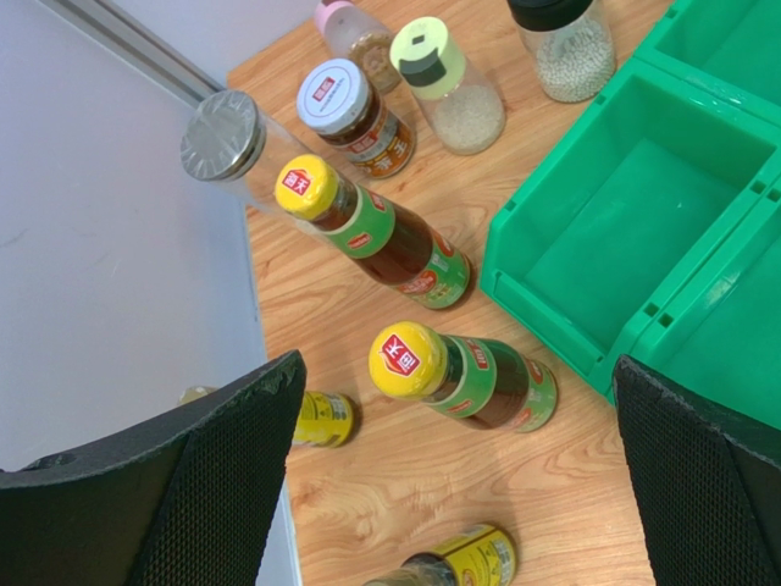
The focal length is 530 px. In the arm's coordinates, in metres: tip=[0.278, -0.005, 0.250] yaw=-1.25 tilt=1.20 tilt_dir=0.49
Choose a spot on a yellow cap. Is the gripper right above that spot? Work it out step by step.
Yellow cap: pixel (408, 353)
Going straight down, the gripper lands at: (602, 418)
Gap right in the image ≈ -0.047 m
Gap up in the image ≈ 0.015 m
Image right, in the arm's axes = (cos(yaw), sin(yaw)) = (cos(-1.25), sin(-1.25)) = (0.315, -0.949)
Image up, in the arm's axes = (-sin(yaw), cos(yaw)) = (0.949, 0.315)
Move = gap right × image right + gap up × image up = -0.047 × (0.315, -0.949) + 0.015 × (0.949, 0.315) = (-0.001, 0.049) m
Goal = tip + move = (0.278, -0.005) + (-0.001, 0.049) = (0.277, 0.044) m
Distance to move = √((-0.001)² + 0.049²) = 0.049 m
Lined up (within 0.02 m)? 0.049 ≥ 0.02, so no
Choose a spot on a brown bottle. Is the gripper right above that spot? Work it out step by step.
Brown bottle: pixel (378, 232)
Going straight down, the gripper lands at: (602, 418)
Gap right in the image ≈ -0.099 m
Gap up in the image ≈ 0.099 m
Image right, in the arm's axes = (cos(yaw), sin(yaw)) = (cos(-1.25), sin(-1.25)) = (0.315, -0.949)
Image up, in the arm's axes = (-sin(yaw), cos(yaw)) = (0.949, 0.315)
Move = gap right × image right + gap up × image up = -0.099 × (0.315, -0.949) + 0.099 × (0.949, 0.315) = (0.063, 0.125) m
Goal = tip + move = (0.278, -0.005) + (0.063, 0.125) = (0.341, 0.120) m
Distance to move = √(0.063² + 0.125²) = 0.140 m
Lined up (within 0.02 m)? 0.140 ≥ 0.02, so no
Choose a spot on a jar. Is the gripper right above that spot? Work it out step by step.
Jar: pixel (454, 92)
Going straight down, the gripper lands at: (602, 418)
Gap right in the image ≈ -0.082 m
Gap up in the image ≈ 0.238 m
Image right, in the arm's axes = (cos(yaw), sin(yaw)) = (cos(-1.25), sin(-1.25)) = (0.315, -0.949)
Image up, in the arm's axes = (-sin(yaw), cos(yaw)) = (0.949, 0.315)
Move = gap right × image right + gap up × image up = -0.082 × (0.315, -0.949) + 0.238 × (0.949, 0.315) = (0.200, 0.153) m
Goal = tip + move = (0.278, -0.005) + (0.200, 0.153) = (0.478, 0.148) m
Distance to move = √(0.200² + 0.153²) = 0.252 m
Lined up (within 0.02 m)? 0.252 ≥ 0.02, so no
